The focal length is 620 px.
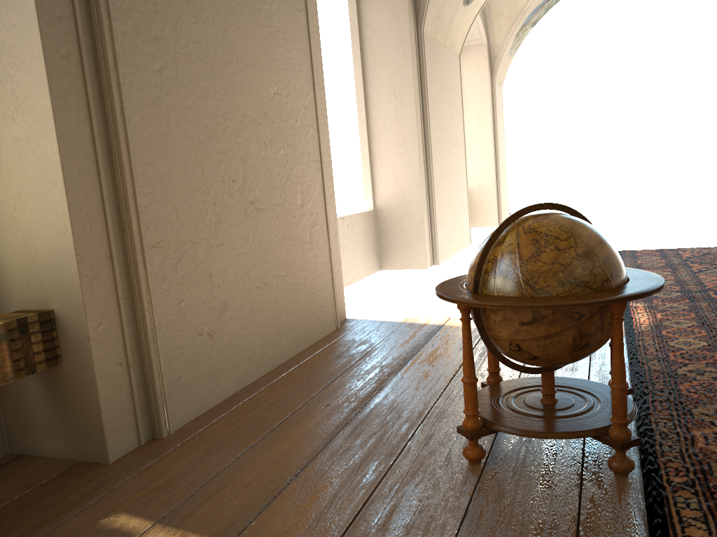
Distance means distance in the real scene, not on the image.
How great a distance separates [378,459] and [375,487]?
1.11 ft

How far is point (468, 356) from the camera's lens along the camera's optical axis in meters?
3.48

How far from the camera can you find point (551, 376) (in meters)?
3.72

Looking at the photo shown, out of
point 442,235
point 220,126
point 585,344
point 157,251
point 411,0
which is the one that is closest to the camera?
point 585,344

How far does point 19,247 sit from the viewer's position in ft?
13.0

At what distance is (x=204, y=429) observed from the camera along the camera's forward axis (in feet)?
14.6

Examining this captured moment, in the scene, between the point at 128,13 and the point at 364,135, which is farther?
the point at 364,135

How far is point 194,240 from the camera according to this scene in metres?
4.75

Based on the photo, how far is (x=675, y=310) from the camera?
654 cm

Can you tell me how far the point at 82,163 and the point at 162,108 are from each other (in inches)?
32.7

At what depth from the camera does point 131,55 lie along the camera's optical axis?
416 cm

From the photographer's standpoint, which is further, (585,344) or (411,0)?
(411,0)

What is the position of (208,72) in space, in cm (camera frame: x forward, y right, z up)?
(497, -120, 167)

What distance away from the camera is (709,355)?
5018 mm

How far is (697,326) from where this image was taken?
19.2ft

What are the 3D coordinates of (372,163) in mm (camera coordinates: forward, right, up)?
(11242, 247, 2133)

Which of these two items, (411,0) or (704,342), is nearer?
(704,342)

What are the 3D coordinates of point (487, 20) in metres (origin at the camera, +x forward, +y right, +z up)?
(17.33, 3.61, 7.28)

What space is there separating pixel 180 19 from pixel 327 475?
137 inches

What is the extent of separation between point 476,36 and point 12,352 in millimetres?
16534

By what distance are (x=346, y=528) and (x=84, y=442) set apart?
2.03m

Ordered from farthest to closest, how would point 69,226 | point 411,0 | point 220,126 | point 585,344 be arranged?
point 411,0 → point 220,126 → point 69,226 → point 585,344

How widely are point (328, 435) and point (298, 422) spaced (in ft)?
1.19
